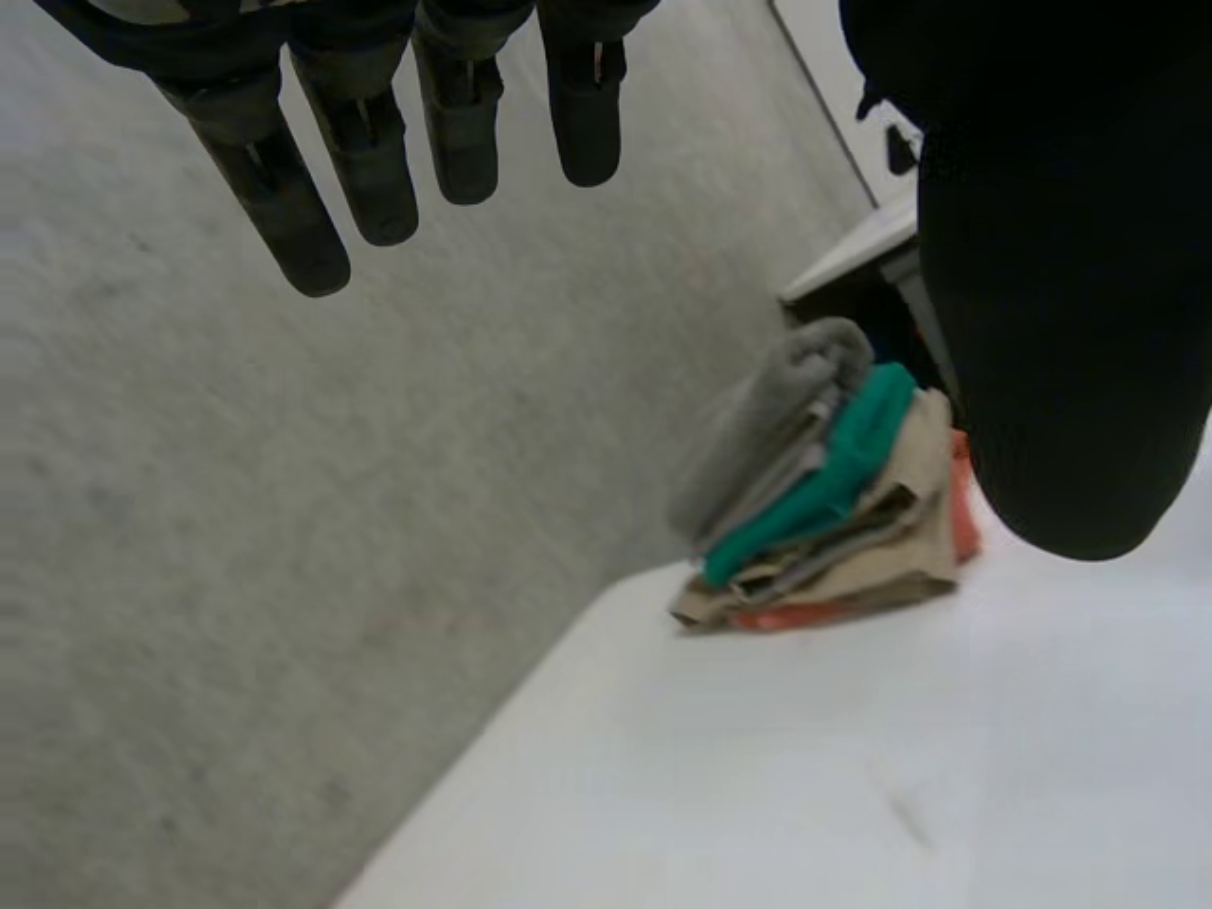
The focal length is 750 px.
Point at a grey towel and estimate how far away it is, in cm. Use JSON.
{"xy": [764, 417], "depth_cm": 57.9}
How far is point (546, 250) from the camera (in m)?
1.16
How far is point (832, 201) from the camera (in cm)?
225.2
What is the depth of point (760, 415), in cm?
58.0
